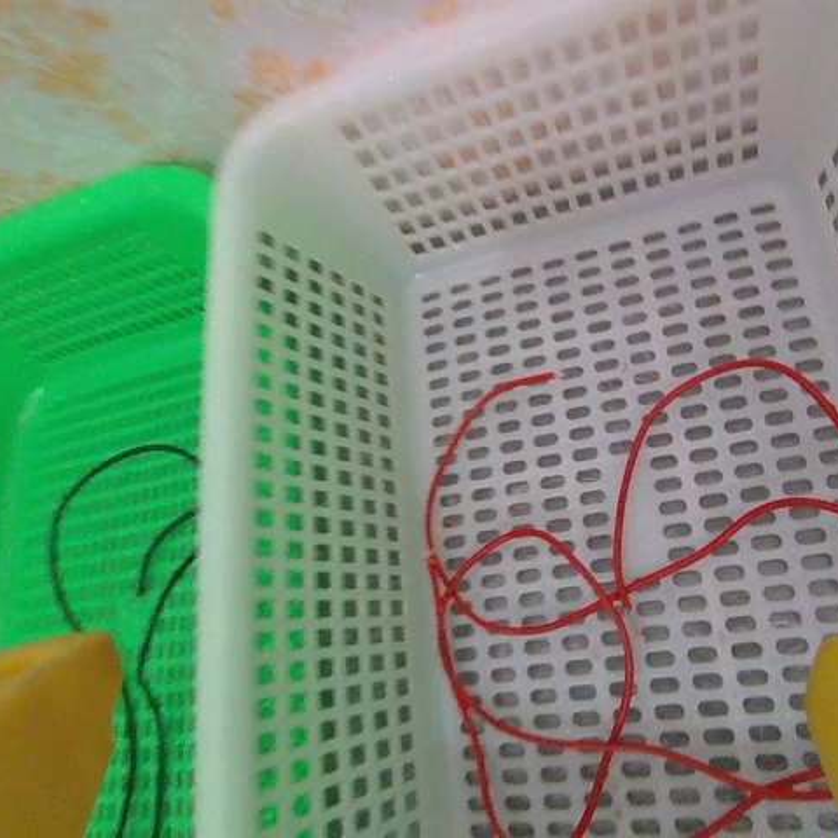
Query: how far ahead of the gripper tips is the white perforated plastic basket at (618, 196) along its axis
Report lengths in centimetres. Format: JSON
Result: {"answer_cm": 25.5}
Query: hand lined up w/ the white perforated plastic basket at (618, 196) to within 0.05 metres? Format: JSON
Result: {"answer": false}
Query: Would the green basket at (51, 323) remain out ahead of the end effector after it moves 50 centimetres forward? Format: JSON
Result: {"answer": false}
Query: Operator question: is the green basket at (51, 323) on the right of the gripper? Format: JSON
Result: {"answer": false}
